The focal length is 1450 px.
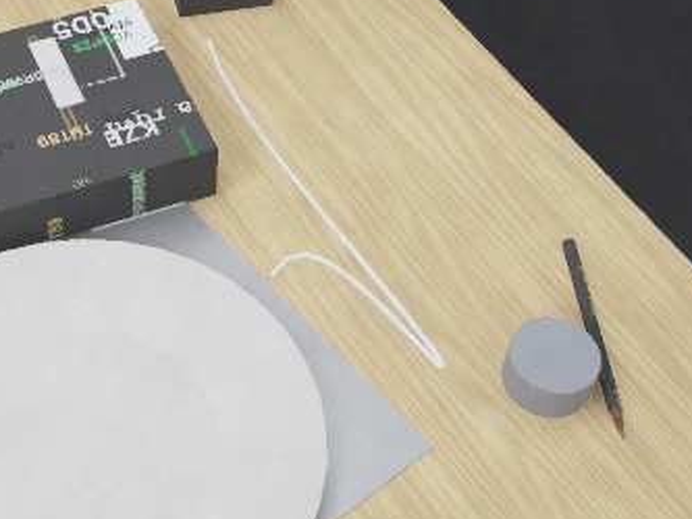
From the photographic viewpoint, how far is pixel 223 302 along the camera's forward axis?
2.633 ft

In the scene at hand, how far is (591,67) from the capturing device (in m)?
2.107

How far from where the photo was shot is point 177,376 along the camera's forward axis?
0.782 meters

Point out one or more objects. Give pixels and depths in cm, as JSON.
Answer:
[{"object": "plate", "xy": [75, 459], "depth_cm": 74.6}]

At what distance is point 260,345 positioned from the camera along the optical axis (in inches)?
31.04

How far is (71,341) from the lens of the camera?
78.9 cm

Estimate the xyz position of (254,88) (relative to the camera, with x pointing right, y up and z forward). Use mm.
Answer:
(-58, 110, 926)

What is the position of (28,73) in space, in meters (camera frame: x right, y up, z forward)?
(-0.190, 0.111, 0.853)

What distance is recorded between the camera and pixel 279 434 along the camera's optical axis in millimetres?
758

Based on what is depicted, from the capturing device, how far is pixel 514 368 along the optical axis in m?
0.786

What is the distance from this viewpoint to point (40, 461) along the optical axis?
0.743m
